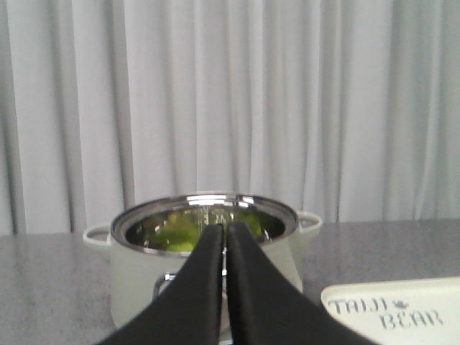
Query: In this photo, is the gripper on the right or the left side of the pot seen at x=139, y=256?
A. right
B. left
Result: A. right
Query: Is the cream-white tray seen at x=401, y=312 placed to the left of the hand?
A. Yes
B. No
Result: B. No
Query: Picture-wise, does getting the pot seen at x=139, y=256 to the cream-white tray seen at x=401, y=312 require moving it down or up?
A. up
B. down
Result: B. down
